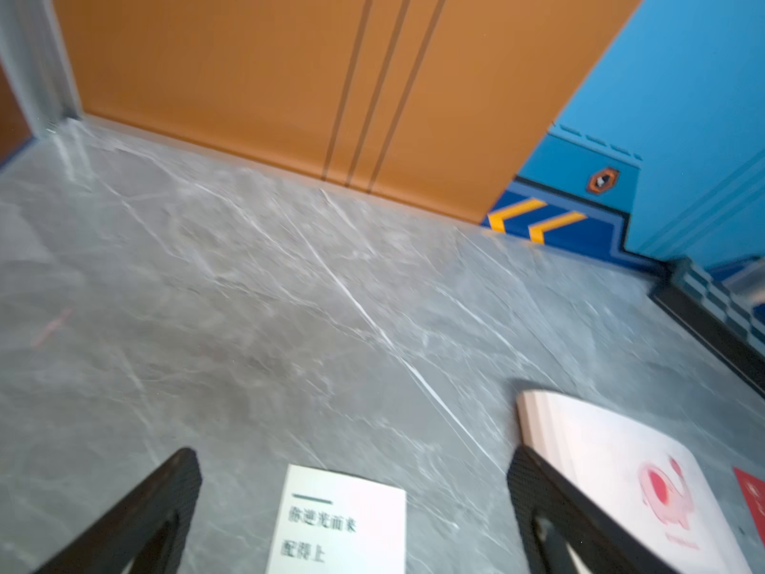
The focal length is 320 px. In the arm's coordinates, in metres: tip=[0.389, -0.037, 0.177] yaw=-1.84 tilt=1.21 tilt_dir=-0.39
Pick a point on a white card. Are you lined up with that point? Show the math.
White card: pixel (339, 531)
Where the gripper would land if it went straight down: (279, 529)
Offset right in the image: about 0.041 m
Offset up in the image: about 0.000 m
Image right, in the arm's axes = (cos(yaw), sin(yaw)) = (cos(-1.84), sin(-1.84)) = (-0.266, -0.964)
Image up, in the arm's axes = (-sin(yaw), cos(yaw)) = (0.964, -0.266)
Move = offset right * image right + offset up * image up = 0.041 * (-0.266, -0.964) + 0.000 * (0.964, -0.266) = (-0.011, -0.040) m
Target = tip + move = (0.389, -0.037) + (-0.011, -0.040) = (0.378, -0.077) m
Distance to move = sqrt((-0.011)^2 + (-0.040)^2) = 0.041 m
Lined up (within 0.02 m)? 0.041 >= 0.02, so no
